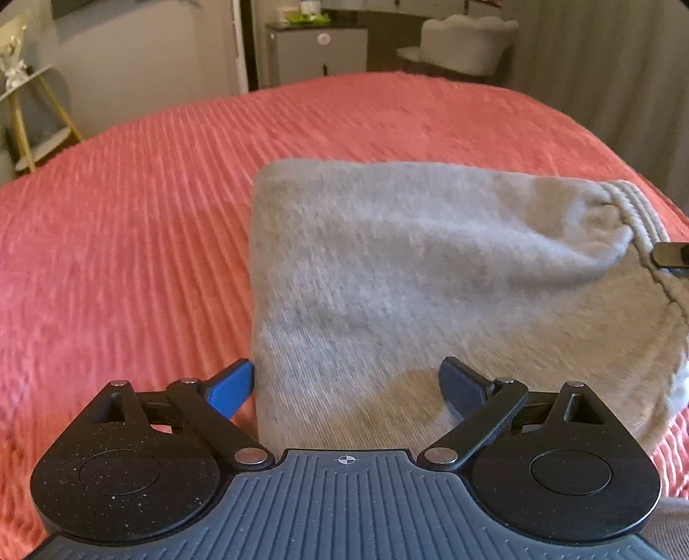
Q1. How far is the red bed located at (129, 241) from the surface at (293, 309)?
a. 0.638m
b. 0.199m
c. 0.356m
d. 0.111m
A1. b. 0.199m

Q2. Which of the red bed located at (129, 241) and the surface at (299, 340) is at the front, depth-wise?
a. the red bed located at (129, 241)
b. the surface at (299, 340)
A2. b. the surface at (299, 340)

Q3. Tell me how far it is between the surface at (324, 477) and the surface at (293, 403).
a. 0.119m
b. 0.042m
c. 0.070m
A3. c. 0.070m

Q4. From where the camera is, is the surface at (324, 477) the more distant one compared to the surface at (293, 309)?
a. No
b. Yes
A4. a. No

Q5. Which of the surface at (293, 403) and the surface at (273, 146) is at the front, depth-wise?
a. the surface at (293, 403)
b. the surface at (273, 146)
A5. a. the surface at (293, 403)

Q6. Tell me the distance between the surface at (273, 146) and the surface at (299, 340).
a. 1.009m
b. 0.262m
c. 0.644m
d. 0.411m
A6. b. 0.262m

Q7. Say whether the surface at (429, 251) is located less than 0.1m from the camera that shot this.
a. Yes
b. No
A7. b. No

Q8. Give me the range from the camera to the surface at (263, 106).
a. 0.416m
b. 0.637m
A8. a. 0.416m

